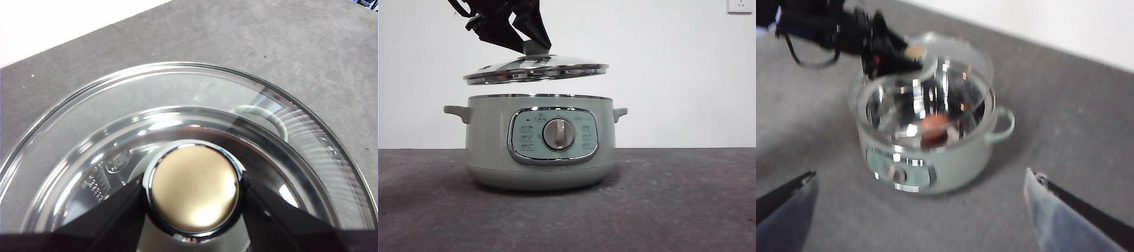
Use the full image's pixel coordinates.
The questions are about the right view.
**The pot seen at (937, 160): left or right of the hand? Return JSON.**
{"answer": "right"}

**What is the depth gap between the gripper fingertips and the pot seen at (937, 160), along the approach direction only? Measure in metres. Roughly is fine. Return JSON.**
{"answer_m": 0.36}

